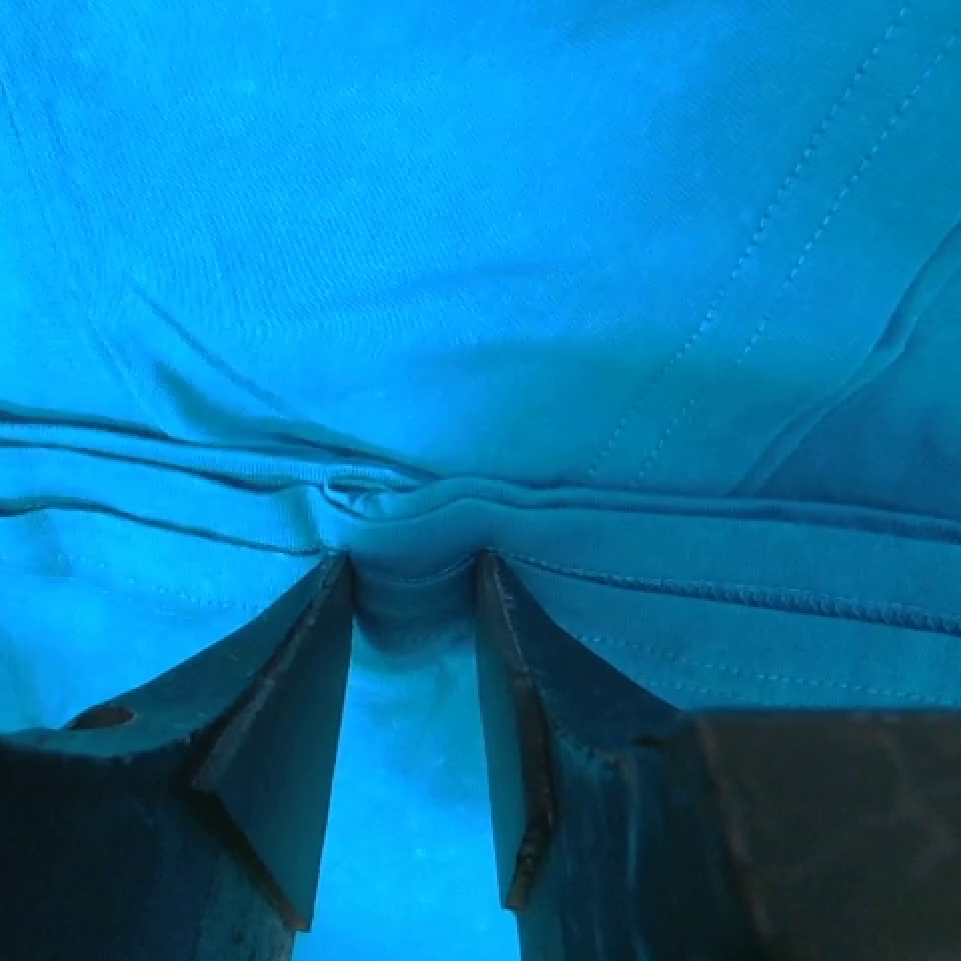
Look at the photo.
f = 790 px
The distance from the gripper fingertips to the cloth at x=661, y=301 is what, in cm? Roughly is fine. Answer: 7 centimetres
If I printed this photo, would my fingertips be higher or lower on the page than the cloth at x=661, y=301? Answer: lower
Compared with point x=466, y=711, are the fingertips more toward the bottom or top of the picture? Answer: top
